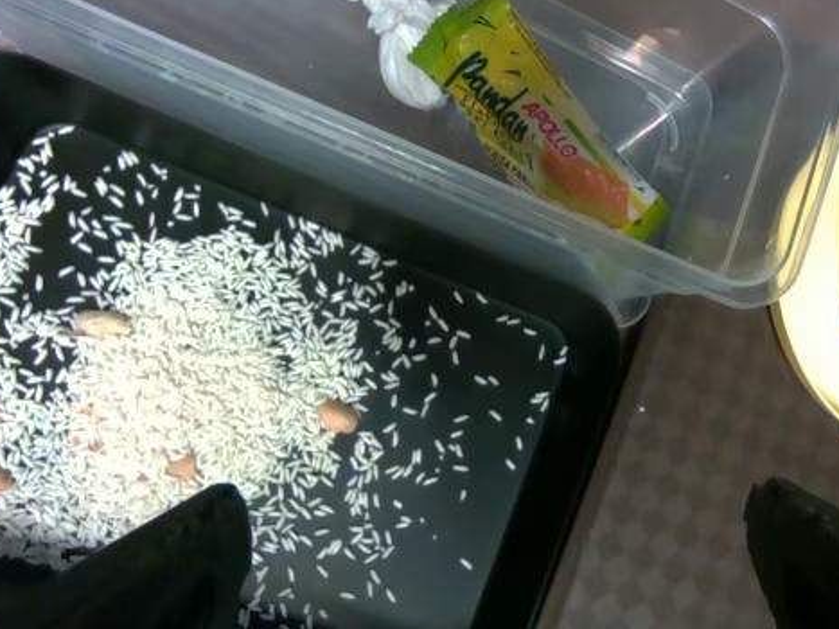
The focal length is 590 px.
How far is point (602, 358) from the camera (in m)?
0.258
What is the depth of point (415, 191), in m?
0.196
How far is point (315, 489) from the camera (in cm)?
24.8
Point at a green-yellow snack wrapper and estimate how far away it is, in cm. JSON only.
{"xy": [480, 56], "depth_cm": 23.0}
